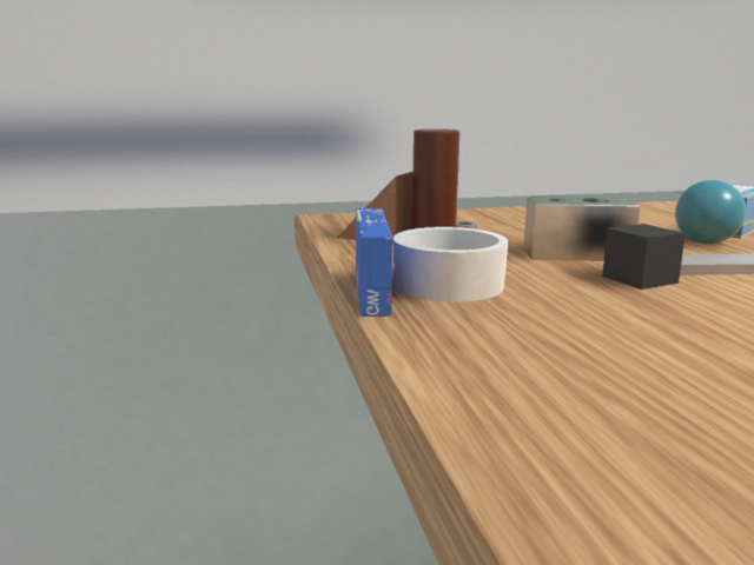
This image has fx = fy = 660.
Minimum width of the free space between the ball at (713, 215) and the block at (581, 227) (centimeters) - 5 centimeters
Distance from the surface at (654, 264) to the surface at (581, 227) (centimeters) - 6 centimeters
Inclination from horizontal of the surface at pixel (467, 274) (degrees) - 88 degrees
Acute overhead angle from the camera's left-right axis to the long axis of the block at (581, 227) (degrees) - 4 degrees
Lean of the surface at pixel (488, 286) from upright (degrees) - 2 degrees
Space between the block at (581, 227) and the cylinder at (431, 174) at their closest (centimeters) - 5 centimeters
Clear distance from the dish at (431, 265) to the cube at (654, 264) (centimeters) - 6 centimeters
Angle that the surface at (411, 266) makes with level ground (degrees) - 88 degrees
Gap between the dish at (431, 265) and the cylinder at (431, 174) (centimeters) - 6 centimeters
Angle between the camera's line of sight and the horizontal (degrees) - 16 degrees
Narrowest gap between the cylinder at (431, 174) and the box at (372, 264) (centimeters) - 8 centimeters
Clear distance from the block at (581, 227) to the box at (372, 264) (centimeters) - 10 centimeters
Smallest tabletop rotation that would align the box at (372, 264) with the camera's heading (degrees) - 3 degrees
